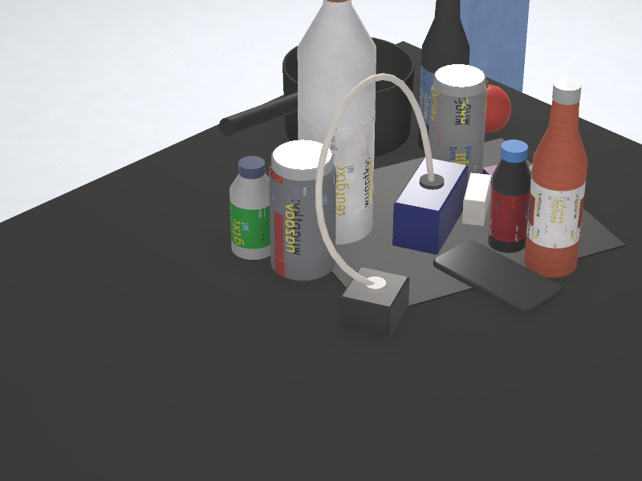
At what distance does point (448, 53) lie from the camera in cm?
197.1

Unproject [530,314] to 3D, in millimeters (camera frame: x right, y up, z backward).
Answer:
(231, -82, -1762)

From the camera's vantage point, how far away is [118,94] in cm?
394.6

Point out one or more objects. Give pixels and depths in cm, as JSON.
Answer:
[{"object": "bottle", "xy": [509, 199], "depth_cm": 182.0}]

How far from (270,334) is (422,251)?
0.764 feet

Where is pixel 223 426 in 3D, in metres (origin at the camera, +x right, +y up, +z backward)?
(-0.097, -0.186, -1.602)

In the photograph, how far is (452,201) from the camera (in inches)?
73.58

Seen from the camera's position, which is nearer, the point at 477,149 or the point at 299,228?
the point at 299,228

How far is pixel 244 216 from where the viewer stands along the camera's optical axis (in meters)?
1.821

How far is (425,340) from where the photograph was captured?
1722mm

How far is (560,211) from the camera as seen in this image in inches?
69.61

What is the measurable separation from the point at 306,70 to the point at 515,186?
0.270 m

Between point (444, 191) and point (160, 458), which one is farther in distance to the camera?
point (444, 191)

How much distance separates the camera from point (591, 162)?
2.039 metres

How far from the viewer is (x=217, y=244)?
1878 millimetres

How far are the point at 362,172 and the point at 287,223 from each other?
124mm

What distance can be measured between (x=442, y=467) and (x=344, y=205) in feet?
1.327
